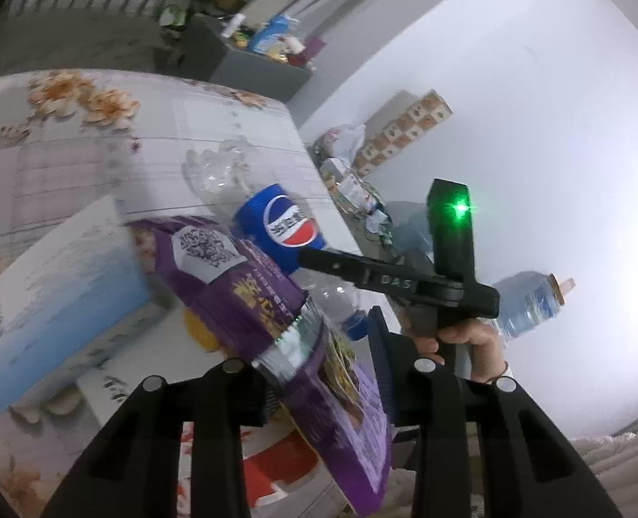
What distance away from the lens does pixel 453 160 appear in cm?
146.9

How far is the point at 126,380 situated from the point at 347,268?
0.181 m

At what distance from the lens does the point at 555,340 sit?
130.1 cm

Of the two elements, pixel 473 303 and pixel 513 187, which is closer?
pixel 473 303

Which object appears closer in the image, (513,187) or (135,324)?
(135,324)

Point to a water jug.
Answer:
(532, 303)

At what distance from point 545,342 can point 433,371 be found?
2.075 meters

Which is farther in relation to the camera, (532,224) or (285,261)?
(532,224)

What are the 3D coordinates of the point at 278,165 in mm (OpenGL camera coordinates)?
(-62, 140, -393)

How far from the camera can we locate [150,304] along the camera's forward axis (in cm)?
11.4

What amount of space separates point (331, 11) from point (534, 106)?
1.313 m

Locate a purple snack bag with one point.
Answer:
[259, 294]

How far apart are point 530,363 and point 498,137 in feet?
5.231

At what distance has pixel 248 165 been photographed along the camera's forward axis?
343 millimetres

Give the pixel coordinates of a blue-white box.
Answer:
(58, 286)

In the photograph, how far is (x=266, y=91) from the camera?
3.440 ft

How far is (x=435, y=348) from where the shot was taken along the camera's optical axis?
217mm

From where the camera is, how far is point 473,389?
0.070m

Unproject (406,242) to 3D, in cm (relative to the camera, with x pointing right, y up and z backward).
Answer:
(51.9, 9.8, -157.2)

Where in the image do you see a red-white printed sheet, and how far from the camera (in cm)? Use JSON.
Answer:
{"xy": [281, 464], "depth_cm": 11.0}

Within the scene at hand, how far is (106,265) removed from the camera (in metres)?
0.103
